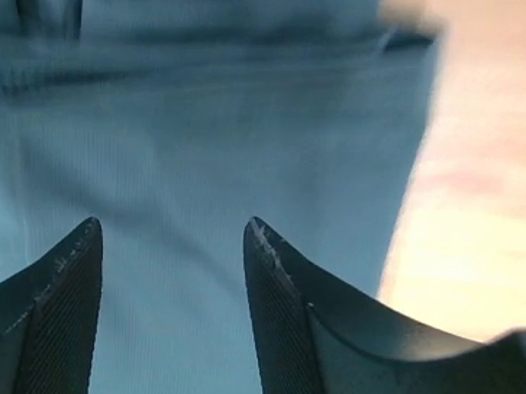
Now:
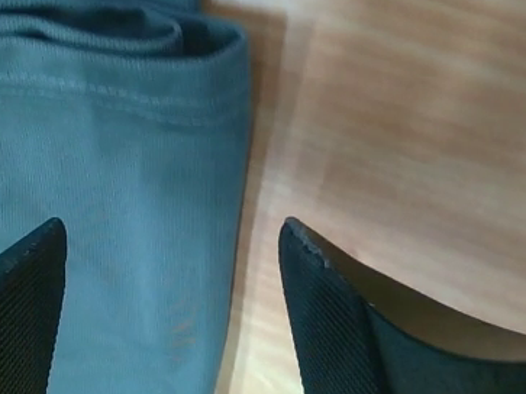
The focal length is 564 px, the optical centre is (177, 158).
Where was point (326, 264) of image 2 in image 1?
on the gripper
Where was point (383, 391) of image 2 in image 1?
on the gripper
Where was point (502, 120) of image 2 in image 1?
out of view
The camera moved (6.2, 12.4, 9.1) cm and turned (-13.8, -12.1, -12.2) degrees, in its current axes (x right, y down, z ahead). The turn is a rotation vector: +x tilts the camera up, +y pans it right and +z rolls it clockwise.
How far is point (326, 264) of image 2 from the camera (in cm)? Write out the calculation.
Same point in image 1: it moves with the camera, so can't triangulate
Depth ≈ 11.0 cm
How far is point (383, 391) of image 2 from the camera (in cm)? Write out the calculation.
Same point in image 1: it moves with the camera, so can't triangulate
Depth ≈ 7.7 cm
